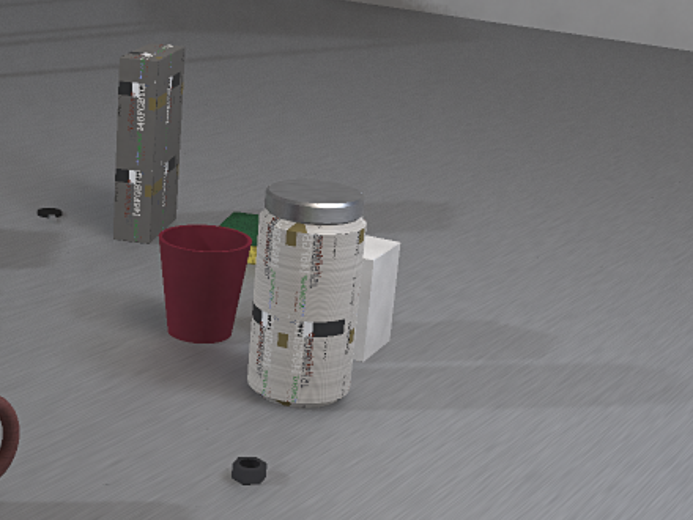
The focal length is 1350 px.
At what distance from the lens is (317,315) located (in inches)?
36.86

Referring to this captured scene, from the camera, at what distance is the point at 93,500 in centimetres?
80.2

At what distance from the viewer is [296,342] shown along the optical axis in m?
0.941

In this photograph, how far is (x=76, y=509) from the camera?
789mm

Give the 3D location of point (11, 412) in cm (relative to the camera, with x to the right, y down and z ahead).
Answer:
(-19.2, 8.7, 76.2)

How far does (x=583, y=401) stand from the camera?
102.5 centimetres

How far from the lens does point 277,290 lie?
0.936 m

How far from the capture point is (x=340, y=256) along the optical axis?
0.929 meters

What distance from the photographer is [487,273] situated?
130.5 cm

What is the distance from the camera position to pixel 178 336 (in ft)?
3.491
